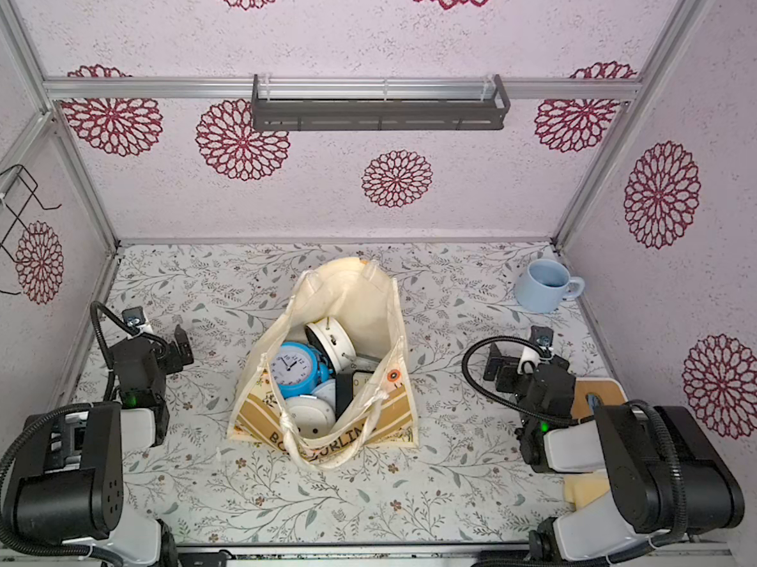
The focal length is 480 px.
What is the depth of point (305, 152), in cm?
108.1
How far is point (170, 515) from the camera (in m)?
0.82
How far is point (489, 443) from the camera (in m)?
0.90
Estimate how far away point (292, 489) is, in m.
0.85
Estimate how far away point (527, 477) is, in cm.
86.1
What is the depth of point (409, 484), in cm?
85.1
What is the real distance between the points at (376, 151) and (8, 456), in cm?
89.9
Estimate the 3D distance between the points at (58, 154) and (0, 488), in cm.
81.4
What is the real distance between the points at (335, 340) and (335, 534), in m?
0.33
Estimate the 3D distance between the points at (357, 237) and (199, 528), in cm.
77.7
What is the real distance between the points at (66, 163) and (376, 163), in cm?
69.4
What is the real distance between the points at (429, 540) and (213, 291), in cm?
68.7
